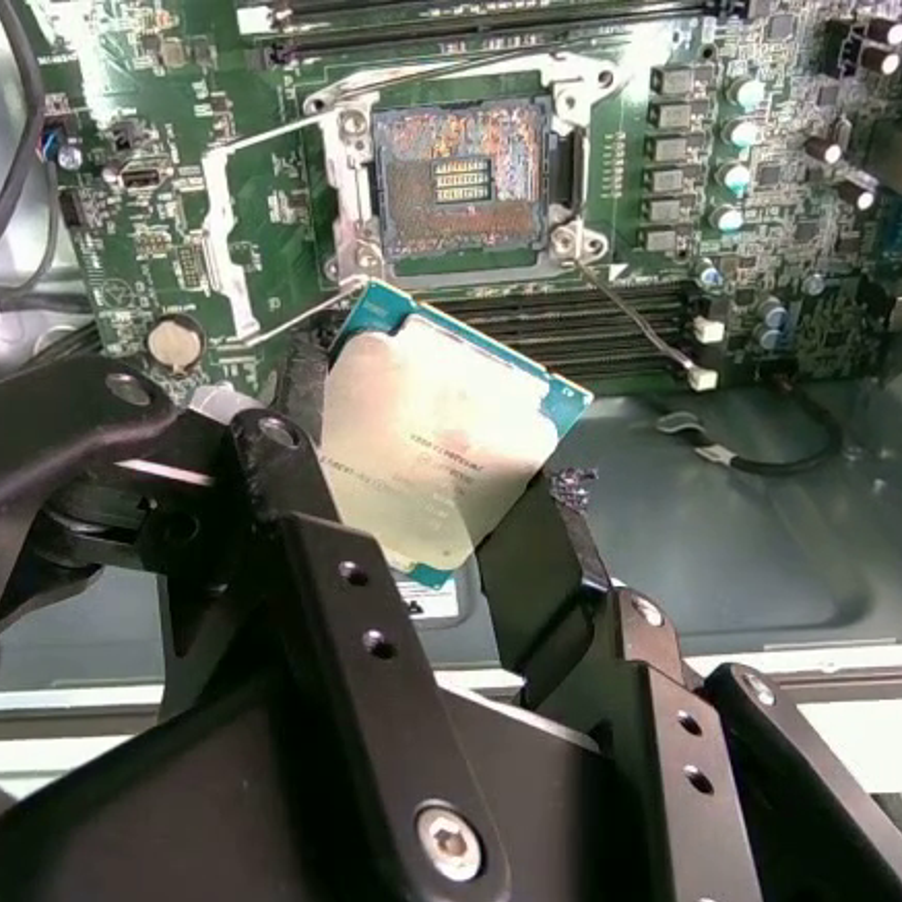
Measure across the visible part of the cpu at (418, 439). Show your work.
Actual size: about 4.1 cm
Edges: (325, 387), (518, 495)
Size in the image = sqrt((518 - 325)^2 + (495 - 387)^2) = 221 px
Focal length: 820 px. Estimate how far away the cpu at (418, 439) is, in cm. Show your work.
Depth = focal length * actual size / size in the image = 820 * 4.1 / 221 = 15.2 cm
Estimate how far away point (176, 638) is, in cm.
10.7
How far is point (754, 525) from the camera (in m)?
0.267
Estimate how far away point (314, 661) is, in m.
0.075
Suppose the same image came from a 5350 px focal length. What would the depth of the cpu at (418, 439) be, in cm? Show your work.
Depth = focal length * actual size / size in the image = 5350 * 4.1 / 221 = 99.3 cm
